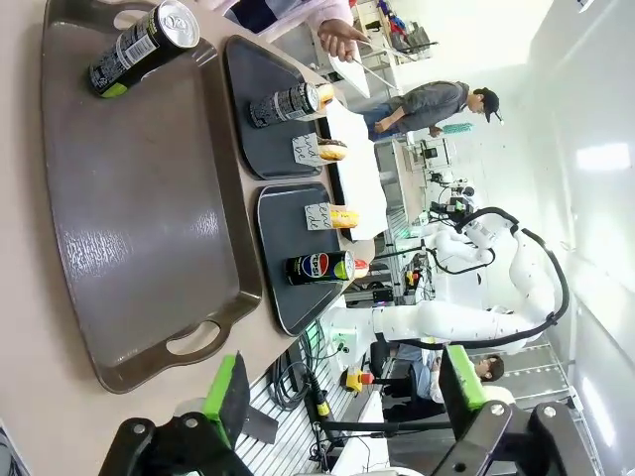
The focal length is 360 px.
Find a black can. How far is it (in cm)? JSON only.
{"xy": [286, 104], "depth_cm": 54.2}
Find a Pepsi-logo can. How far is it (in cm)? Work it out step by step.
Location: (319, 266)
Edges: (286, 270), (354, 264)
Apparent size = sqrt((354 - 286)**2 + (270 - 264)**2) = 68 px
Actual size ~ 12.0 cm
Depth = focal length * actual size / apparent size = 360 * 12.0 / 68 = 63.5 cm
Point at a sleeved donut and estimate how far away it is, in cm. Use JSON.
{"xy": [323, 151], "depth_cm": 73.0}
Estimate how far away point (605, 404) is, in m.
3.065
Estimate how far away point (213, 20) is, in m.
0.471
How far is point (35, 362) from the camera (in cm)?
21.1
